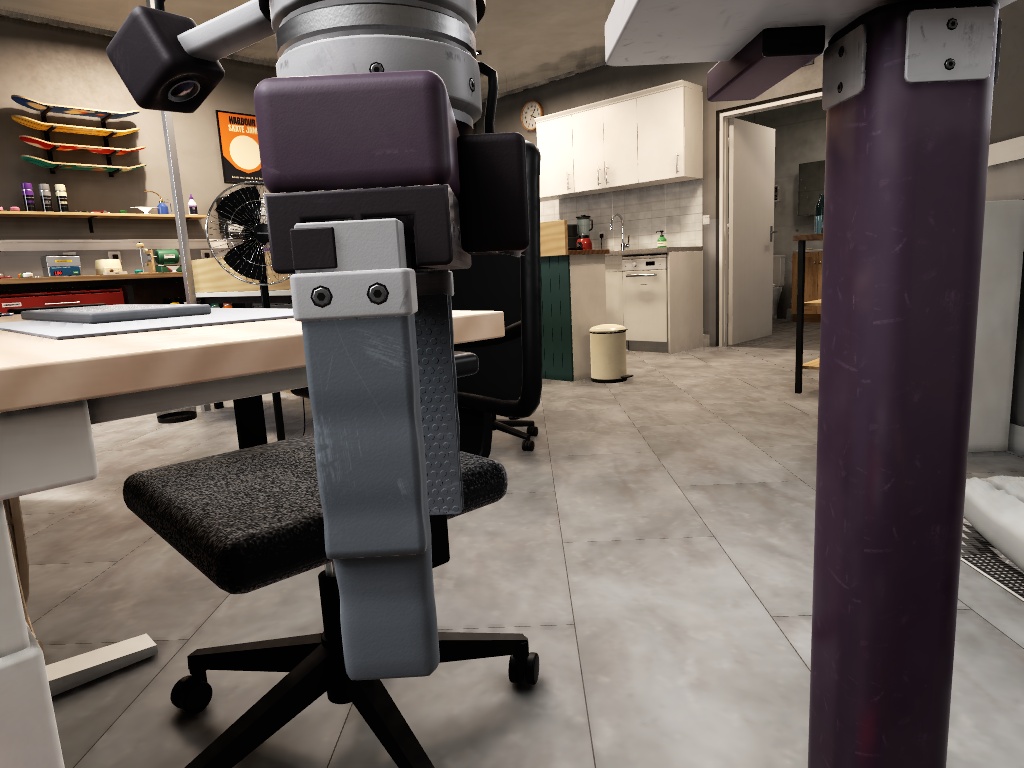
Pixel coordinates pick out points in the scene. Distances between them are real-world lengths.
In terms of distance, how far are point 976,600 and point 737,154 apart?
5.092 m

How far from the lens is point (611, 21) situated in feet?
1.616

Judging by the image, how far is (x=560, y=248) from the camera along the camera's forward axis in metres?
4.431

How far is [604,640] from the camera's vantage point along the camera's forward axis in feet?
4.645

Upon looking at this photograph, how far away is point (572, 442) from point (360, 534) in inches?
113.46

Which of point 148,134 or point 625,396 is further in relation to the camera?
point 148,134

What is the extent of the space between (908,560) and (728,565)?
1322mm

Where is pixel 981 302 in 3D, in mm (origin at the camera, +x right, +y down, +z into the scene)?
(1757, -305, 2469)

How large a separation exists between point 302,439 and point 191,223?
505.4 cm

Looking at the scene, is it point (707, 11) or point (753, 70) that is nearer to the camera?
point (707, 11)

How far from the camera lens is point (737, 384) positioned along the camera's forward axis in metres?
4.195

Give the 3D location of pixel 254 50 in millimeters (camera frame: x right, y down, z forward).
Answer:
(-2171, -2812, 5562)

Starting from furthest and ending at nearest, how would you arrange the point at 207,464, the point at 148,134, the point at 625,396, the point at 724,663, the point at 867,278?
the point at 148,134 → the point at 625,396 → the point at 724,663 → the point at 207,464 → the point at 867,278

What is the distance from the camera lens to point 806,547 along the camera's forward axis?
5.951 feet

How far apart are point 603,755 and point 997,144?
273.8cm

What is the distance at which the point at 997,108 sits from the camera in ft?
8.294

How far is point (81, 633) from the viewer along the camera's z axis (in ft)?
5.110

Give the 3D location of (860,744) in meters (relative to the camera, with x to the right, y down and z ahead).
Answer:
(0.274, 0.283, 0.519)

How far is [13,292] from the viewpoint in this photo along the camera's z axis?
15.432 feet

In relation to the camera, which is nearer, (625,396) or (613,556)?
(613,556)

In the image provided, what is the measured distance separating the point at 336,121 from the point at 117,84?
615.3cm

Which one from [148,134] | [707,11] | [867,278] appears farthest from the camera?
[148,134]

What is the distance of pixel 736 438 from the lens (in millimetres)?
2944
